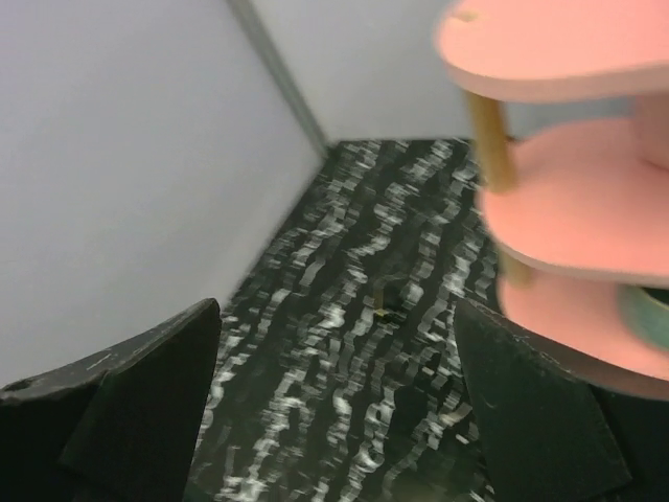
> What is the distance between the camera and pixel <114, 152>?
61.3cm
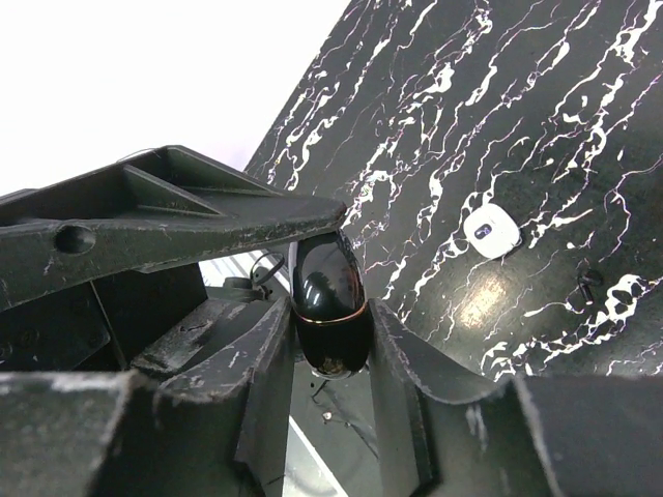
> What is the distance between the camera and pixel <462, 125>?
47.6cm
